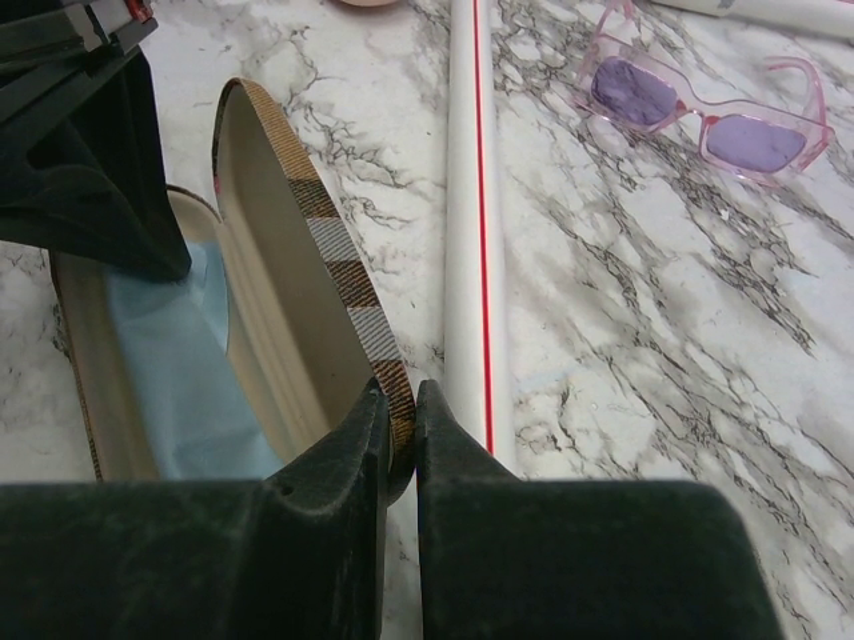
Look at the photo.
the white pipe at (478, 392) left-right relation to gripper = right
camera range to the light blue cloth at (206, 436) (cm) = 17.3
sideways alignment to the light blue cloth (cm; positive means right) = -6.9
